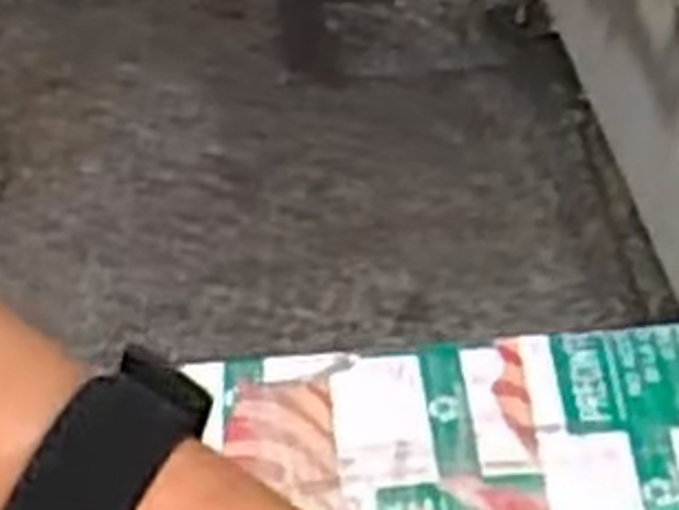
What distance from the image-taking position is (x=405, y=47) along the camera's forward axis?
1.607 metres

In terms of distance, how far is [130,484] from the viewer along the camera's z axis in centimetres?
31.0

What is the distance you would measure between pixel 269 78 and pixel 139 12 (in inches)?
5.87

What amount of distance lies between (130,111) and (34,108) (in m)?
0.090

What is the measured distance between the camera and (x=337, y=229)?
146.4cm

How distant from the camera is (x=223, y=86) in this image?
158.8 centimetres

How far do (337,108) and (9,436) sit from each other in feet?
4.247

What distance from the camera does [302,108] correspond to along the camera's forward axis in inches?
62.45

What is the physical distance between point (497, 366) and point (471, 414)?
20 mm

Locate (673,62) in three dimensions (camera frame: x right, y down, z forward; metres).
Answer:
(0.268, -0.154, 1.304)

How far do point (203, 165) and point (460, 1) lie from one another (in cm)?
31.3

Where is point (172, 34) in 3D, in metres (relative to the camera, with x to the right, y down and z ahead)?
(-0.163, -0.217, 1.617)

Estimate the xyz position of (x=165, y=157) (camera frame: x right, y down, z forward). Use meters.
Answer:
(-0.159, -0.090, 1.521)

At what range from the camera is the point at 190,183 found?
1493 millimetres

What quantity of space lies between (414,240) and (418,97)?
0.183 m

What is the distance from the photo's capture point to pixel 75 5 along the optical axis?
5.354 ft

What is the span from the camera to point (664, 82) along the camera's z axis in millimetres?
1329

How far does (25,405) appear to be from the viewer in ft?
1.010
